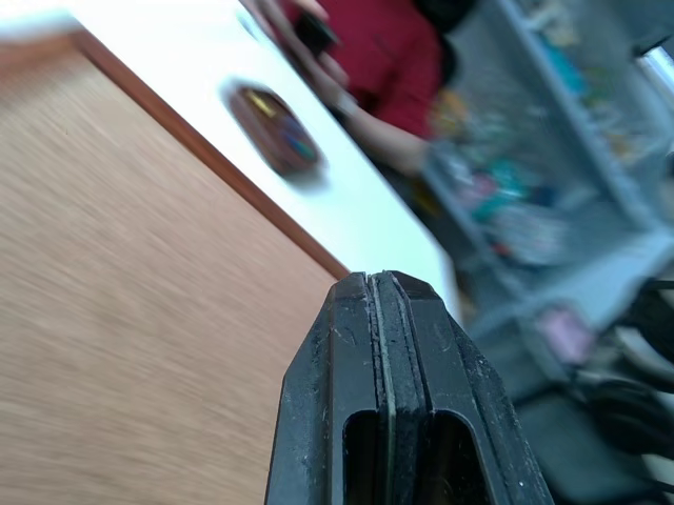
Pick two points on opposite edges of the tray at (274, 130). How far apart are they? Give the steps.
Actual size ≈ 8.2 cm
Endpoints: (241, 83), (305, 173)
Apparent size = √((305 − 241)² + (173 − 83)²) = 110 px
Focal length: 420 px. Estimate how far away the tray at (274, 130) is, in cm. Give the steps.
Distance = focal length × actual size / apparent size = 420 × 8.2 / 110 = 31.3 cm
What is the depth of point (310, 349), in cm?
7.2
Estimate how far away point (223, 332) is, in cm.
17.0
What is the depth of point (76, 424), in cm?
10.9
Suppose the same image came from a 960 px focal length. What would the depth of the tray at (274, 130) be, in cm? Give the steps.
Distance = focal length × actual size / apparent size = 960 × 8.2 / 110 = 71.6 cm
